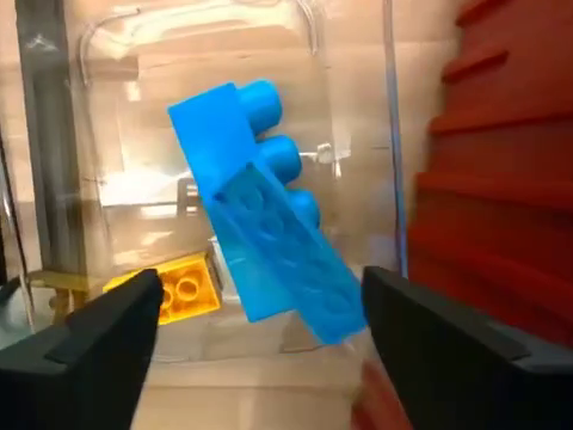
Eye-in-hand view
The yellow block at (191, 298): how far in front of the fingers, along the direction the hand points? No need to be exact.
10 cm
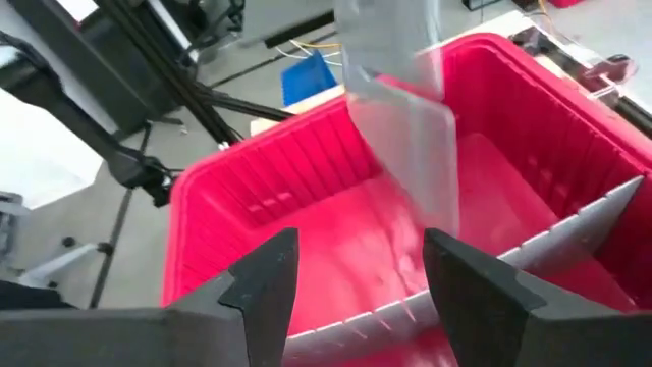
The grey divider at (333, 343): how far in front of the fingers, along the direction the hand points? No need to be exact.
19 cm
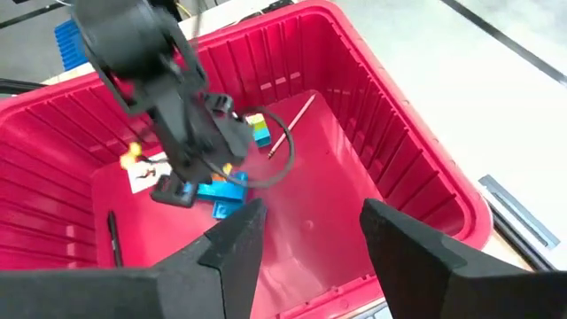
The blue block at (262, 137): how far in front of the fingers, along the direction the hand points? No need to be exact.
42 cm
